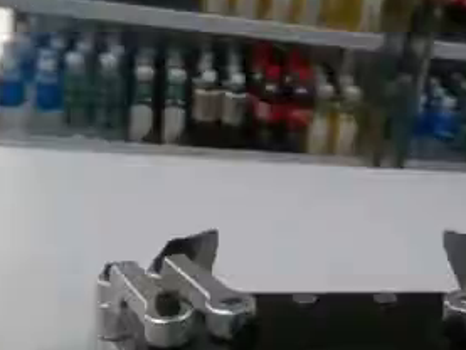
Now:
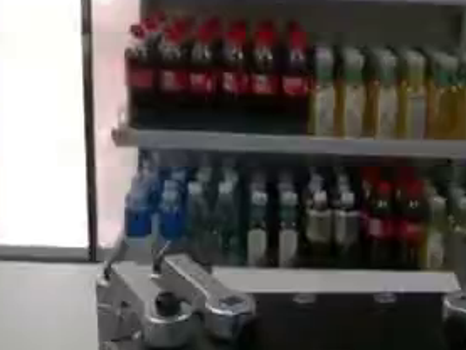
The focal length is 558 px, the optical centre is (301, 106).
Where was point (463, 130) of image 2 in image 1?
[358, 20]
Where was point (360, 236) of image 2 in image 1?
[247, 118]
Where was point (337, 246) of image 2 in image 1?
[223, 126]
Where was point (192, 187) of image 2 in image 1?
[72, 57]
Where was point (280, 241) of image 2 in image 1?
[164, 118]
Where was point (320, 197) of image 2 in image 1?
[209, 77]
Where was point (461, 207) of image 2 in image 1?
[348, 96]
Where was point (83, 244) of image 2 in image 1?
out of view
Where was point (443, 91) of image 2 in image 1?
out of view
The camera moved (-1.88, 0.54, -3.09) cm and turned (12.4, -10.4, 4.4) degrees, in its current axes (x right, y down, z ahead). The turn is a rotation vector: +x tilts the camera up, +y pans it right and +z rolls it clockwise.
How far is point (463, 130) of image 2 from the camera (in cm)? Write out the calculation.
Same point in image 1: (358, 20)
Lens distortion: small
With the camera's turn undone = (358, 20) rotated by (-12.4, 10.4, -4.4) degrees = (460, 133)
Shift in x = 460 - 463 = -3 px, too small to triangulate
Depth ~ 132.8 cm
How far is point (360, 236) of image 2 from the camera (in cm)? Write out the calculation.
Same point in image 1: (247, 118)
Lens distortion: small
With the camera's turn undone = (247, 118) rotated by (-12.4, 10.4, -4.4) degrees = (355, 242)
Shift in y = 242 - 236 = 6 px, too small to triangulate
Depth ~ 136.8 cm
